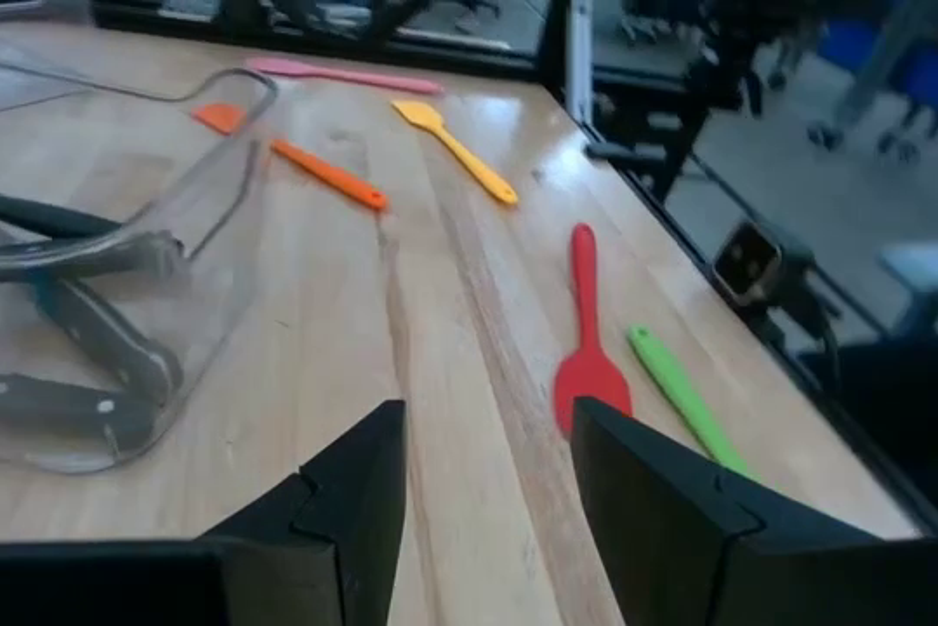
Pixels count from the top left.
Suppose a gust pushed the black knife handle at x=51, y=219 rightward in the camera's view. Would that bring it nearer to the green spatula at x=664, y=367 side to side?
yes
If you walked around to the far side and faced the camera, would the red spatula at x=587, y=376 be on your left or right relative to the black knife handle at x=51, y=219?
left
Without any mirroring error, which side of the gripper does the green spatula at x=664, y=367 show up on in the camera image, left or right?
right
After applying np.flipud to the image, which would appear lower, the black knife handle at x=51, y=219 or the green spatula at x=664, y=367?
the black knife handle
